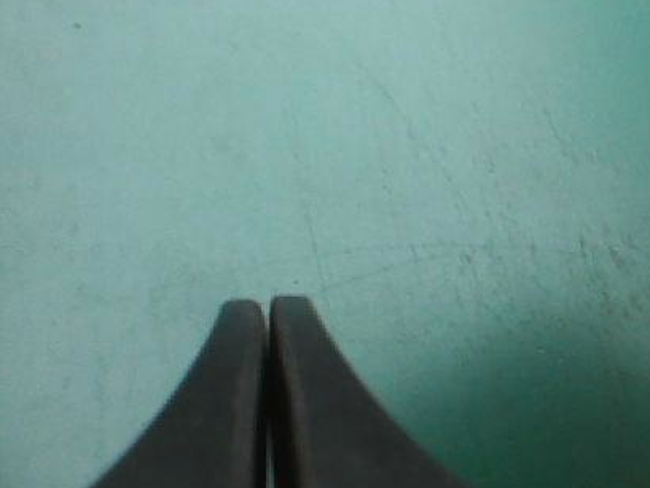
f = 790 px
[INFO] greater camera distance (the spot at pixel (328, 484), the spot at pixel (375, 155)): the spot at pixel (375, 155)
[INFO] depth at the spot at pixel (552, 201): 0.39 metres
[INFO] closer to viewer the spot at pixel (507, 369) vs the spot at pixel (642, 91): the spot at pixel (507, 369)
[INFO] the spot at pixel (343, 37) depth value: 0.36 metres
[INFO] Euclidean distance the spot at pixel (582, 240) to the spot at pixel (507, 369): 0.09 metres
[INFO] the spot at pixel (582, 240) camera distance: 0.39 metres
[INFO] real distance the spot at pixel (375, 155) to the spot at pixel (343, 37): 0.06 metres
